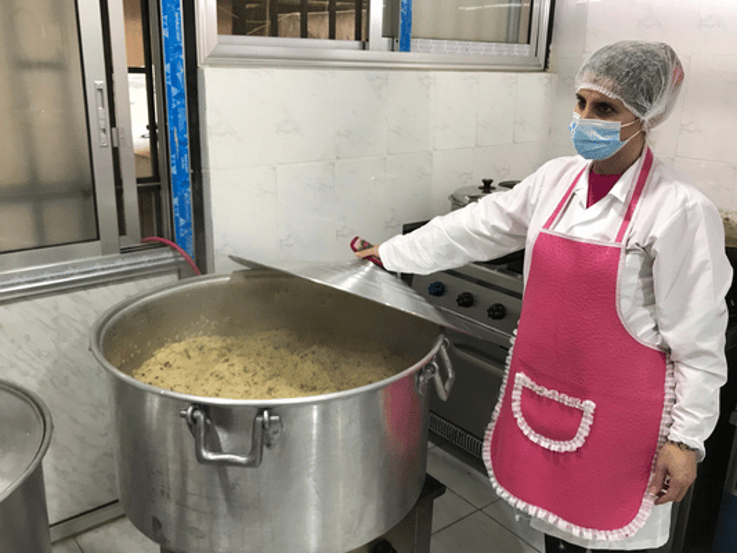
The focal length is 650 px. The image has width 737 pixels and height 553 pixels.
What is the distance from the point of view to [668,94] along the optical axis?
1196mm

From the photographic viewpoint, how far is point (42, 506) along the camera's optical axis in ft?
3.75

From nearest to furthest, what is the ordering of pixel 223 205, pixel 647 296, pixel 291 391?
1. pixel 647 296
2. pixel 291 391
3. pixel 223 205

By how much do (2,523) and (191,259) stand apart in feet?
3.36

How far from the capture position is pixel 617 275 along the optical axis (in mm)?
1204

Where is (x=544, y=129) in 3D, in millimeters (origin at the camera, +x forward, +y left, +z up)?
(2607, -710, 595)

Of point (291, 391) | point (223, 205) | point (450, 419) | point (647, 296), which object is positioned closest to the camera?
point (647, 296)

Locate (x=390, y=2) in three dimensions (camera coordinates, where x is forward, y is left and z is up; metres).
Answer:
(2.17, -0.07, 0.92)

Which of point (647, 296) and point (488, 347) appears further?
point (488, 347)

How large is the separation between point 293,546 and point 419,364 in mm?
434

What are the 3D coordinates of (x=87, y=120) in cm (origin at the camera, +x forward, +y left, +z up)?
(173, 75, 42)

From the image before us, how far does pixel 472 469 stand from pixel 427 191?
3.36 ft

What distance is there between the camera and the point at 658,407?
125cm

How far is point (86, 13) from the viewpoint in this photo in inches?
64.9

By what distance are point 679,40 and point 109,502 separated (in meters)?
2.39

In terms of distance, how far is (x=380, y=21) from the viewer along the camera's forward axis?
213cm

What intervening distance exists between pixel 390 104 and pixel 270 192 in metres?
0.52

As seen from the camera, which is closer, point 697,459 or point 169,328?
point 697,459

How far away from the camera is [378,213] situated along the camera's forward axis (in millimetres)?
2225

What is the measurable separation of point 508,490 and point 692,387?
18.6 inches

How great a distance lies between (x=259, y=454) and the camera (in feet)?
3.80

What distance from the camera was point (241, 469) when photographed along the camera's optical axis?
47.2 inches

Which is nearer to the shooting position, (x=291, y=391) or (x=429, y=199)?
(x=291, y=391)
